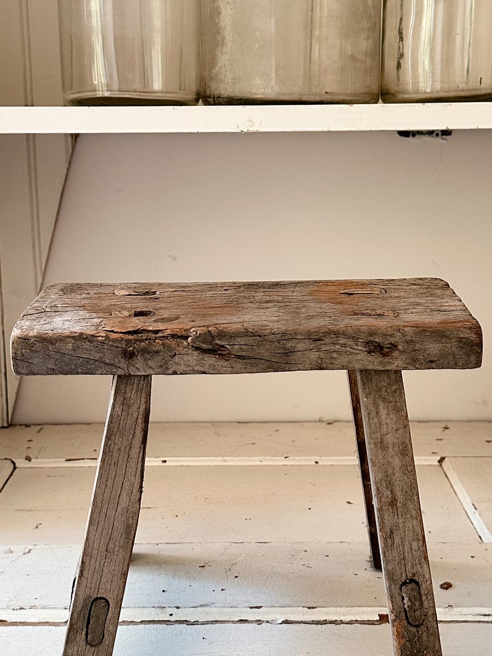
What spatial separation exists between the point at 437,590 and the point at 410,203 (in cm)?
56

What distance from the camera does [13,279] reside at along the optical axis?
1236 millimetres

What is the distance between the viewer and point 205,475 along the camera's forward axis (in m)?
1.12

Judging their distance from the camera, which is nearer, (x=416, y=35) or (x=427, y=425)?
(x=416, y=35)

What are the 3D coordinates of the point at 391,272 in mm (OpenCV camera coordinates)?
(203, -78, 1236)

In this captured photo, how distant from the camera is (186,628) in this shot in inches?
31.6

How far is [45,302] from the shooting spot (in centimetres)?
75

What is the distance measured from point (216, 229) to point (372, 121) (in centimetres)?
36

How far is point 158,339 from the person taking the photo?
2.12ft

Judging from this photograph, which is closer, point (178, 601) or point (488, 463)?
point (178, 601)

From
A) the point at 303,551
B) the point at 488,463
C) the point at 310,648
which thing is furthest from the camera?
the point at 488,463

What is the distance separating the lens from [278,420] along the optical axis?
4.26 feet

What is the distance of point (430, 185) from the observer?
121 centimetres

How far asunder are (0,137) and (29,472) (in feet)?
1.46

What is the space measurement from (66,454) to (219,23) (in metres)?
0.58

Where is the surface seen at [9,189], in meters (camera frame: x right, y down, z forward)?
(-0.32, -0.19, 1.20)

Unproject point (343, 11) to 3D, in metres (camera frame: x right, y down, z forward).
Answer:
(0.11, -0.35, 0.97)

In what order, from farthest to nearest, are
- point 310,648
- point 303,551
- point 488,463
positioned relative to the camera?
point 488,463
point 303,551
point 310,648

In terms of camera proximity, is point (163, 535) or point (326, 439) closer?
point (163, 535)

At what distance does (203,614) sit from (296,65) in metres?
0.57

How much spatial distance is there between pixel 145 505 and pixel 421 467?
353 millimetres

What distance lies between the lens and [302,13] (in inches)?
37.6

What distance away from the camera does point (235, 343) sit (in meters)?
0.65
